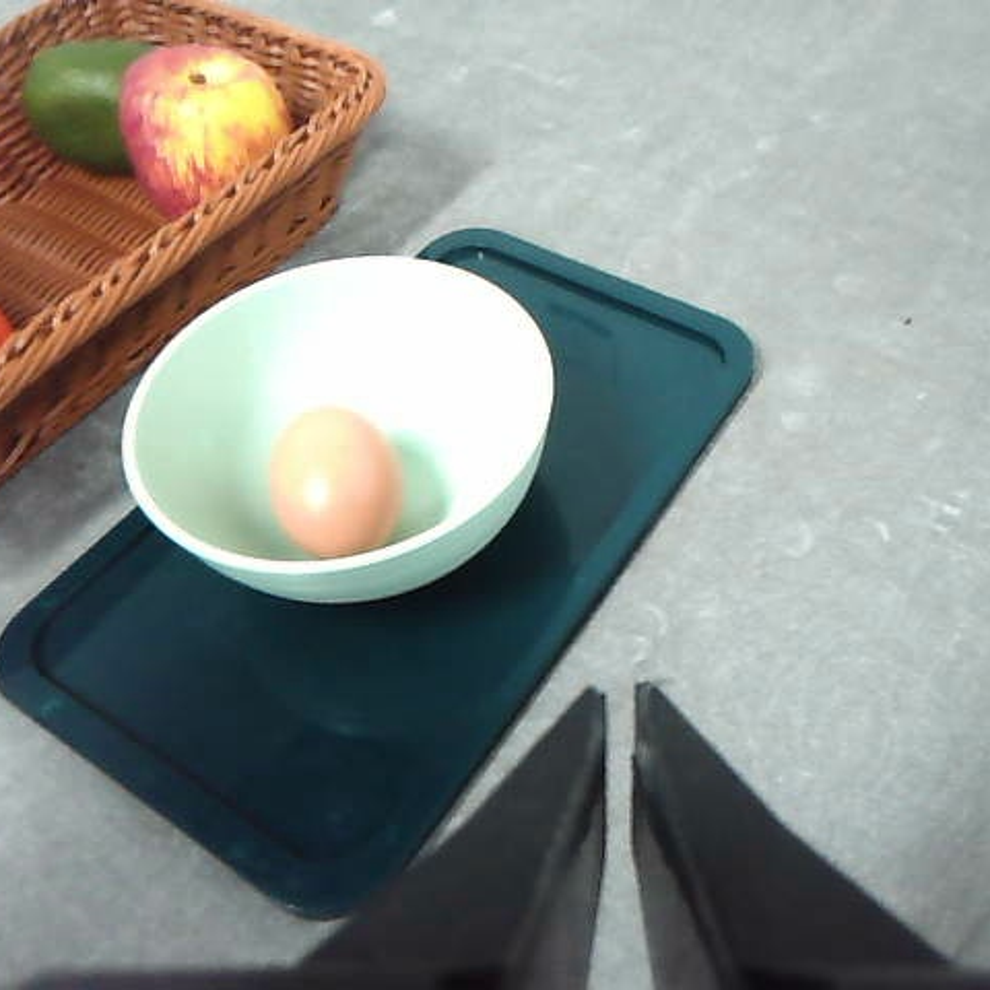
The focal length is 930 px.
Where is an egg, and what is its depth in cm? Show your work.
Position in the image: (337, 485)
Edges: (271, 482), (401, 482)
Apparent size = 401 - 271 = 130 px
True size ≈ 4.1 cm
Depth = focal length · true size / apparent size = 930 · 4.1 / 130 = 29.3 cm
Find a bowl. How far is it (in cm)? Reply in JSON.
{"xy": [405, 341], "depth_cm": 33.6}
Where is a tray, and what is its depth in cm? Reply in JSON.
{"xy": [308, 737], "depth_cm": 29.1}
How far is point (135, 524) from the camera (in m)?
0.339
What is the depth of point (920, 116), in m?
0.493
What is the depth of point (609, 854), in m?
0.274
